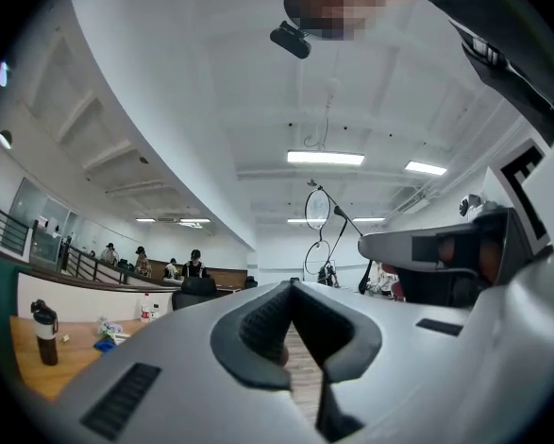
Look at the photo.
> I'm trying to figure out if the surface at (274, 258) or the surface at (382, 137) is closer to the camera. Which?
The surface at (382, 137)
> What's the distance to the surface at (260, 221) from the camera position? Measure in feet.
Approx. 17.2ft
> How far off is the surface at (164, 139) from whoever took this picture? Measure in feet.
Approx. 3.4ft
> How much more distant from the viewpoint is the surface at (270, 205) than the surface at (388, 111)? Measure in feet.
Approx. 9.5ft
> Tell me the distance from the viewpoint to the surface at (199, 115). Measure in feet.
Approx. 4.9ft
